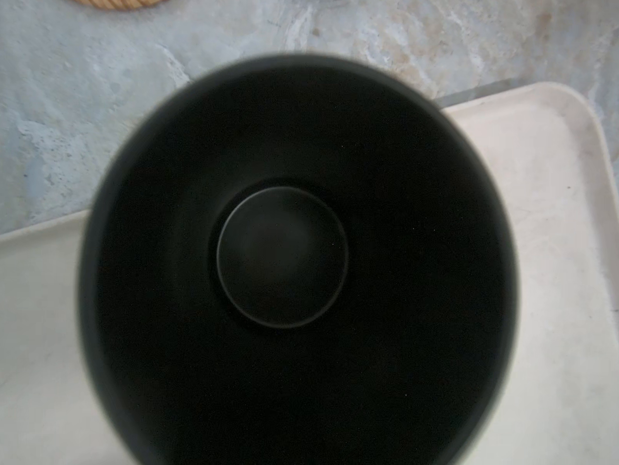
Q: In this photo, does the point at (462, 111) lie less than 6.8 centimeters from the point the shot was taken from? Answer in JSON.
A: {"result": false}
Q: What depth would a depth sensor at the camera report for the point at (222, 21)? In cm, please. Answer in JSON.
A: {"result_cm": 14}
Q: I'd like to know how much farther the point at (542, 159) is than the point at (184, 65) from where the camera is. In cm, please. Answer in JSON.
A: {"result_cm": 3}
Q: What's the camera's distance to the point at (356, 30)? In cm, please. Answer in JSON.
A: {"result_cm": 15}
